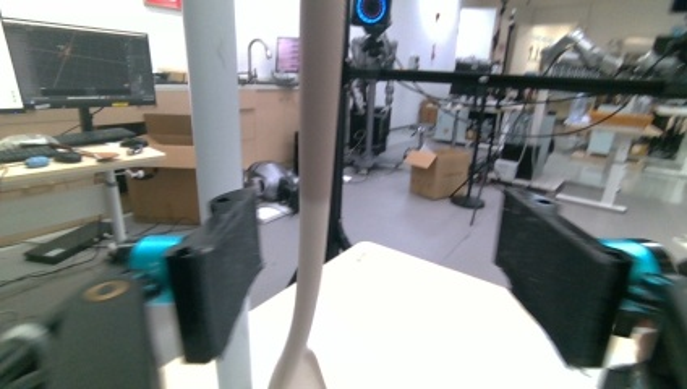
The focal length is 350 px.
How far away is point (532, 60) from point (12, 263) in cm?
546.9

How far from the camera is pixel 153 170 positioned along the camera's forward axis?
83.59 inches

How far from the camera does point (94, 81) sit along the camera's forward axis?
4.992 ft

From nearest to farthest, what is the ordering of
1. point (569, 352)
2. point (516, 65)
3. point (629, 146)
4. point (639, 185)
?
point (569, 352) < point (629, 146) < point (639, 185) < point (516, 65)

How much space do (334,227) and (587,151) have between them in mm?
4414

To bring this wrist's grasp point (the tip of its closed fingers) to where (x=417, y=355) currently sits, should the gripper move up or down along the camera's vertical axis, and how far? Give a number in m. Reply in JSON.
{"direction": "down", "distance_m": 0.205}

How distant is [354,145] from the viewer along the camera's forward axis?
3.855 metres

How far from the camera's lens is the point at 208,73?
163mm

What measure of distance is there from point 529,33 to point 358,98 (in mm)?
2621

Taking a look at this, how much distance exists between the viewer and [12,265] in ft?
5.770

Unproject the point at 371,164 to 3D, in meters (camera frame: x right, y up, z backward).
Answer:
(0.291, 0.311, -3.661)

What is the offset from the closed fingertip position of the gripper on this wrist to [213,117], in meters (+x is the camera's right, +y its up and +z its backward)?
(-0.073, 0.045, -0.057)

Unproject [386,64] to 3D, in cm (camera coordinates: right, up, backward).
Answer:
(15.7, 48.1, -129.6)

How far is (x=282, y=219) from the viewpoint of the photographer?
2394 mm

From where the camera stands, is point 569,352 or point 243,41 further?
point 243,41

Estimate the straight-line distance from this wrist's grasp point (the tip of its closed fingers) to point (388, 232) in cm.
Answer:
223.0

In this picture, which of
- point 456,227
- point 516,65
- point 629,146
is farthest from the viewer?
point 516,65

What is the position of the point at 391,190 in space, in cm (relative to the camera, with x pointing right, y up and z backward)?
(41.9, 3.6, -311.6)

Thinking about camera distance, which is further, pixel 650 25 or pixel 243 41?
pixel 650 25

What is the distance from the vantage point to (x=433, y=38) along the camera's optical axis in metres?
5.017

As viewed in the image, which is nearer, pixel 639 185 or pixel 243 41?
pixel 243 41

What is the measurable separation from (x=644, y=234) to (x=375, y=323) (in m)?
2.847

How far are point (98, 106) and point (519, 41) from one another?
4828 mm

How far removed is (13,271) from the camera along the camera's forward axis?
1.709m

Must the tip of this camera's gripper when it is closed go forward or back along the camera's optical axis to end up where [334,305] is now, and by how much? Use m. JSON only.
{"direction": "forward", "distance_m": 0.438}

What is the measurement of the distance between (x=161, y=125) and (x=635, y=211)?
373.6cm

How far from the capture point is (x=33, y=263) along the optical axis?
1.776 m
